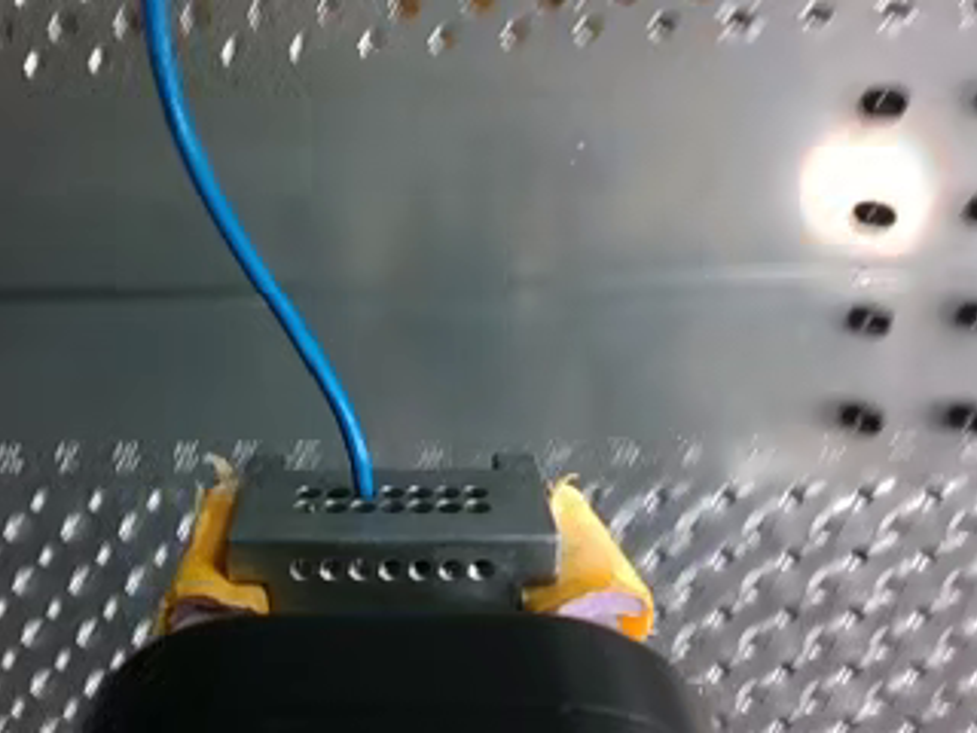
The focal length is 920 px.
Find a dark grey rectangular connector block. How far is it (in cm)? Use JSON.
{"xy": [432, 548], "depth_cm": 11.9}
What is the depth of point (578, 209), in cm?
26.6
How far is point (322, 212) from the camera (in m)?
0.274
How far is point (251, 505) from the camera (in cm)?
12.9
